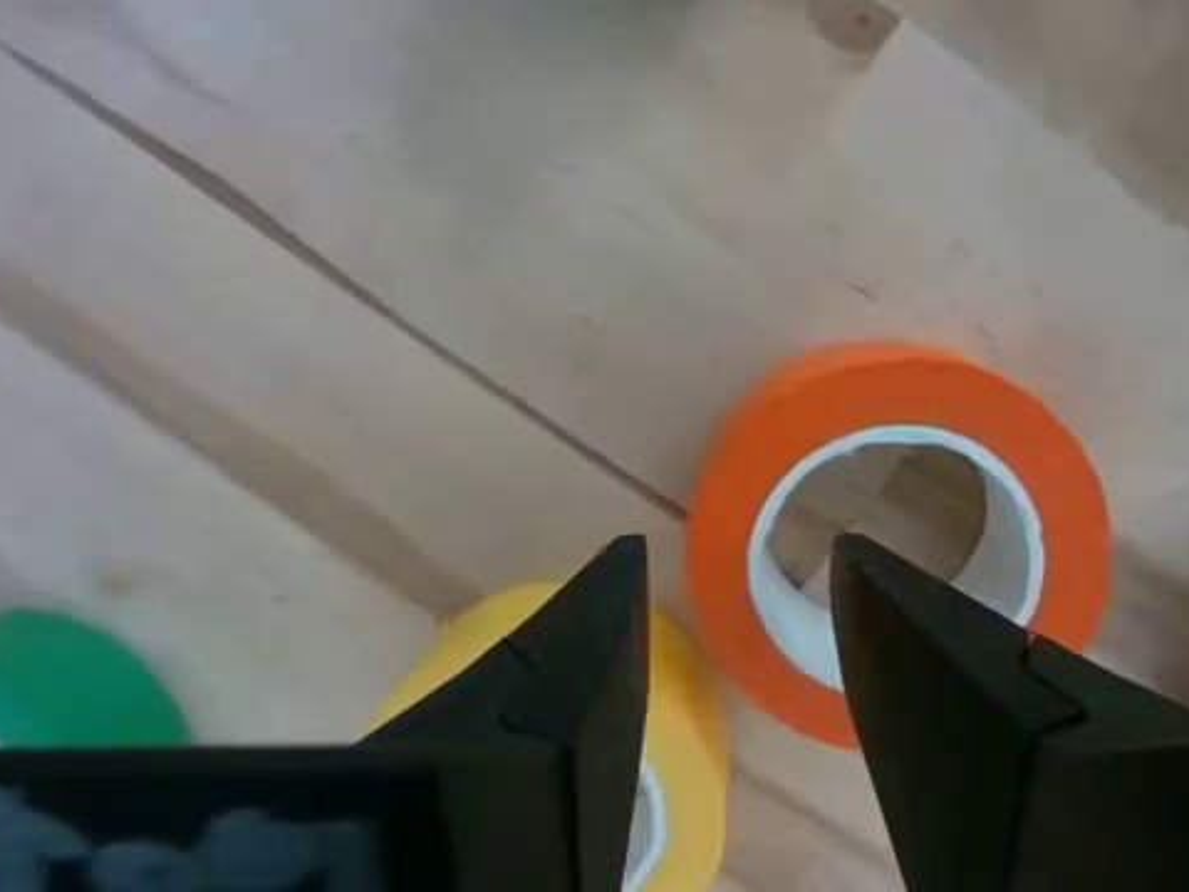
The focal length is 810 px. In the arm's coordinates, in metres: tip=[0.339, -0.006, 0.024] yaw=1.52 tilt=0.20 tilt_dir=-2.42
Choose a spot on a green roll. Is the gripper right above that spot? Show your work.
Green roll: pixel (23, 682)
Where the gripper would land: (769, 541)
Gap right in the picture ≈ -0.138 m
Gap up in the picture ≈ -0.033 m
Picture right, in the arm's axes = (cos(yaw), sin(yaw)) = (cos(1.52), sin(1.52)) = (0.051, 0.999)
Picture up, in the arm's axes = (-sin(yaw), cos(yaw)) = (-0.999, 0.051)
Move = gap right · picture right + gap up · picture up = -0.138 · (0.051, 0.999) + (-0.033) · (-0.999, 0.051) = (0.026, -0.140) m
New position = tip + move = (0.339, -0.006) + (0.026, -0.140) = (0.365, -0.146) m
Length of the move = √(0.026² + (-0.140)²) = 0.142 m
Lined up (within 0.02 m)? 0.142 ≥ 0.02, so no
